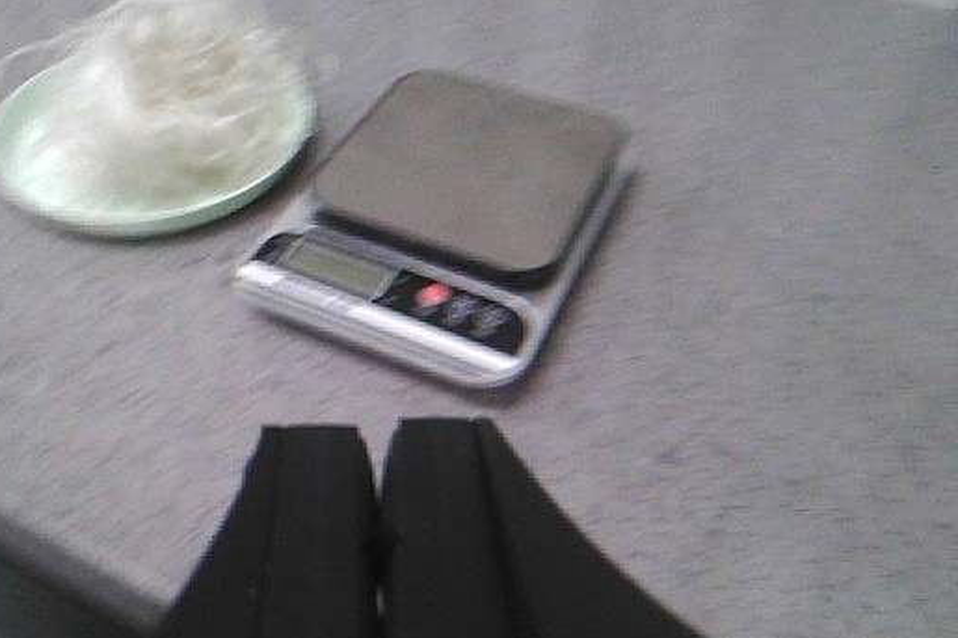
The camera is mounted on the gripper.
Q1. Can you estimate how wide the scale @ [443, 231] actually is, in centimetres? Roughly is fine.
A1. 14 centimetres.

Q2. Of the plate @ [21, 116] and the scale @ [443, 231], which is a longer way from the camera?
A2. The plate.

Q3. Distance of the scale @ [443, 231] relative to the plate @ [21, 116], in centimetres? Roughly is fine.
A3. 28 centimetres.

